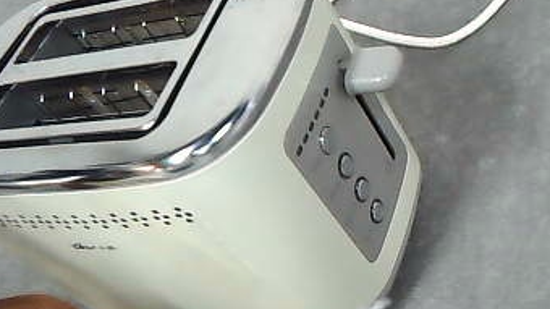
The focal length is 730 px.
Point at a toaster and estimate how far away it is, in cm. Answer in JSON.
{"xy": [178, 138], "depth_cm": 31.7}
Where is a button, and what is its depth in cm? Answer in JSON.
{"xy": [346, 167], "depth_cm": 37.9}
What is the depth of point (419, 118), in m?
0.53
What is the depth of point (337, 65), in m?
0.37
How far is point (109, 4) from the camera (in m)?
0.42
